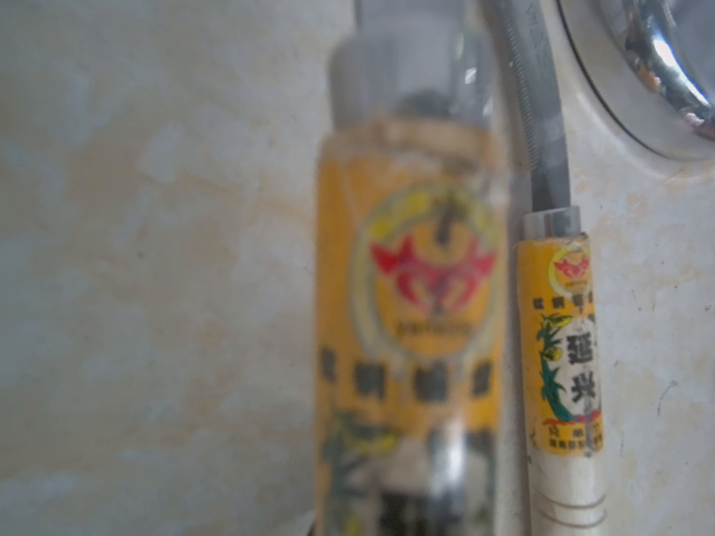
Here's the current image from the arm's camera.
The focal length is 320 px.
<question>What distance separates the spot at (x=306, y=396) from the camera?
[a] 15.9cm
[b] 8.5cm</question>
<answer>[b]</answer>
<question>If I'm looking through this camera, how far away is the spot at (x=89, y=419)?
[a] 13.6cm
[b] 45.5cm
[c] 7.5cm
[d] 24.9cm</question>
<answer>[c]</answer>
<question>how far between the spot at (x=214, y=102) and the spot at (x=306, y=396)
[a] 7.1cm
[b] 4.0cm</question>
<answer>[a]</answer>
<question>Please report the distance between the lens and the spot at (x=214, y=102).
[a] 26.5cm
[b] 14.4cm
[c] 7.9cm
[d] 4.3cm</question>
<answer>[c]</answer>
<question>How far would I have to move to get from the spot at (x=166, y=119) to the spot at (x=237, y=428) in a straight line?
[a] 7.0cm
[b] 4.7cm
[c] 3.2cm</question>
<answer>[a]</answer>
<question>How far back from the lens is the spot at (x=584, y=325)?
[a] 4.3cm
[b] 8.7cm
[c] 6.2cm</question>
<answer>[b]</answer>
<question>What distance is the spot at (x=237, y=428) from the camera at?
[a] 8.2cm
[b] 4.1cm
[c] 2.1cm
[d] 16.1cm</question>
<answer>[a]</answer>
